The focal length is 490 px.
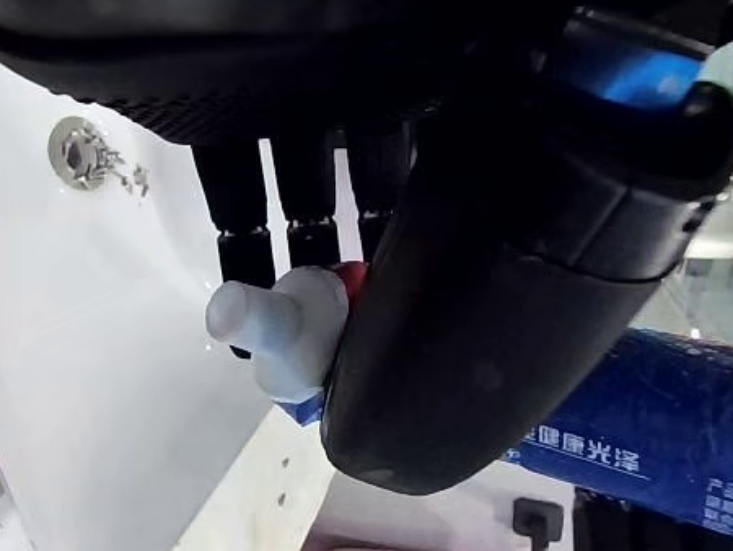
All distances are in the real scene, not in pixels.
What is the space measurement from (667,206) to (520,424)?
0.040 meters

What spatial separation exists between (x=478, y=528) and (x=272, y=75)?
0.748 m

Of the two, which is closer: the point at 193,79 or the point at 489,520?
the point at 193,79

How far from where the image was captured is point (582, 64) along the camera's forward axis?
0.048 m

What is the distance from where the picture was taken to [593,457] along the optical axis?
110 mm

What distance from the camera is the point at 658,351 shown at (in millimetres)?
108

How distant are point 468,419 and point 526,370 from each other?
0.014m

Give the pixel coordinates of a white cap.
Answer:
(277,333)

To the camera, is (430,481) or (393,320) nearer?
(393,320)

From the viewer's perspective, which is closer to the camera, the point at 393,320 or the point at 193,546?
the point at 393,320

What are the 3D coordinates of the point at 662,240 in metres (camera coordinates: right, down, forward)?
(0.031, -0.004, 0.052)

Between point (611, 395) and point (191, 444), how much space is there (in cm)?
37.0

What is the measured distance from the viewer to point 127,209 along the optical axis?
41.0 cm

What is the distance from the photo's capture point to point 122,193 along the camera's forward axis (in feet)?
1.345

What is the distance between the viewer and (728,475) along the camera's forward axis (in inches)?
3.90

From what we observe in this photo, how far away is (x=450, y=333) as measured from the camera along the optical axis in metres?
0.064

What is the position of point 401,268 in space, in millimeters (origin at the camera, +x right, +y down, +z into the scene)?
(5, -1, 65)

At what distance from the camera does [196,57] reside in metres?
0.062
